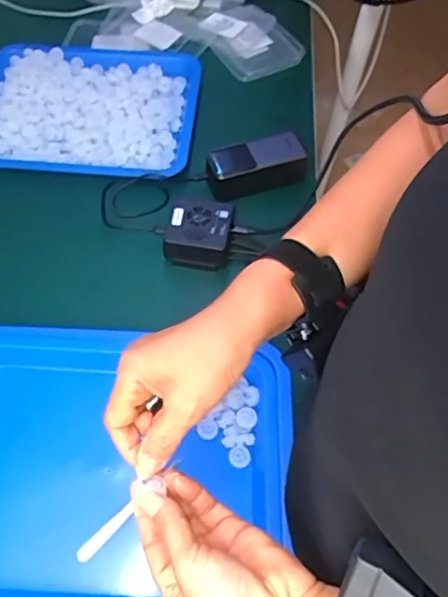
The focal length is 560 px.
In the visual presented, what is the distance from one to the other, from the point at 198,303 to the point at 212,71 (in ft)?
1.29

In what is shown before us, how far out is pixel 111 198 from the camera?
750mm

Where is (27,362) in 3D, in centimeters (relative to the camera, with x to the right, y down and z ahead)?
(-21.6, 6.9, 60.3)

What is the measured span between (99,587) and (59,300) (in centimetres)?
33.8

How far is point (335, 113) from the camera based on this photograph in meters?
1.15

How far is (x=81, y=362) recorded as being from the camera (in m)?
0.61

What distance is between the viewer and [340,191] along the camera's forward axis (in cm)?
41.1

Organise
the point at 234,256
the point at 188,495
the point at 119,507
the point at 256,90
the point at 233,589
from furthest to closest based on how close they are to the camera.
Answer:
the point at 256,90
the point at 234,256
the point at 119,507
the point at 188,495
the point at 233,589

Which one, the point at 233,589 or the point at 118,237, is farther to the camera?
the point at 118,237

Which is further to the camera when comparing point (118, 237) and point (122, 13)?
point (122, 13)

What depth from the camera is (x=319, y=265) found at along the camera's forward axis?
387mm

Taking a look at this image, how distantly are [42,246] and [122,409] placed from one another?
0.43 metres

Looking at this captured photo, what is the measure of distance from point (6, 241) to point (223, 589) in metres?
0.56

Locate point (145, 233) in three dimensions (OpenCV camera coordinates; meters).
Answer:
(-0.102, -0.084, 0.709)

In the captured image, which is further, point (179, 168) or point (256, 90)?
point (256, 90)

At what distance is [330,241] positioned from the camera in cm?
39.3

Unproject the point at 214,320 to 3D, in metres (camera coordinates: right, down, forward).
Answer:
(-0.008, 0.014, 0.374)

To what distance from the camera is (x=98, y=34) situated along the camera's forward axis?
91.3cm

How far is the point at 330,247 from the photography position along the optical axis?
393mm

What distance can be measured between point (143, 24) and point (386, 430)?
0.84 meters

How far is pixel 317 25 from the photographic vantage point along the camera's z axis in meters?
1.00

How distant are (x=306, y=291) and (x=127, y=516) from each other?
0.30 meters

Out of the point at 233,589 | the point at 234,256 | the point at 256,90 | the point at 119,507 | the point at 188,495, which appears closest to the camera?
the point at 233,589
